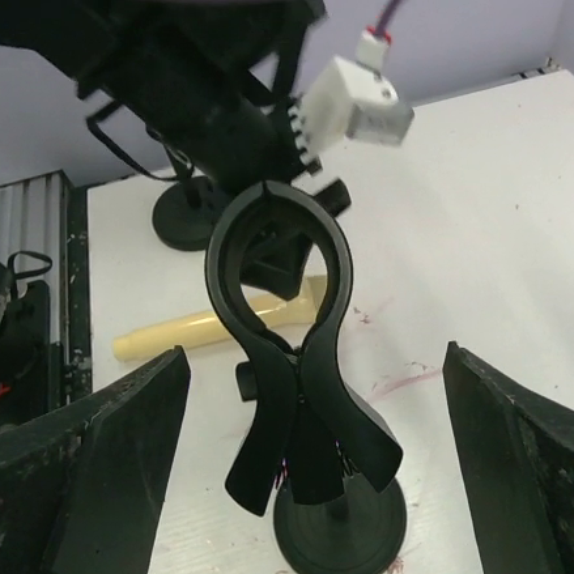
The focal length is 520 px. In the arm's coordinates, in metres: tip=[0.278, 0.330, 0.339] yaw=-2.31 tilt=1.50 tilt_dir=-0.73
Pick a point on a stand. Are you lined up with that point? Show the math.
Stand: pixel (343, 541)
Spot straight below the gripper: (316, 360)
Offset right in the image ≈ -0.004 m
Offset up in the image ≈ 0.007 m, after correcting for the viewing angle (in raw pixels, the point is below the landing spot)
Image right, in the arm's axes = (cos(yaw), sin(yaw)) = (cos(-2.31), sin(-2.31)) = (-0.674, -0.739)
Image up, in the arm's axes = (-sin(yaw), cos(yaw)) = (0.739, -0.674)
Move = offset right × image right + offset up × image up = -0.004 × (-0.674, -0.739) + 0.007 × (0.739, -0.674) = (0.008, -0.002) m
Goal = tip + move = (0.278, 0.330) + (0.008, -0.002) = (0.286, 0.328) m
Distance to move = √(0.008² + (-0.002)²) = 0.008 m
Lined up (within 0.02 m)? 0.008 < 0.02, so yes
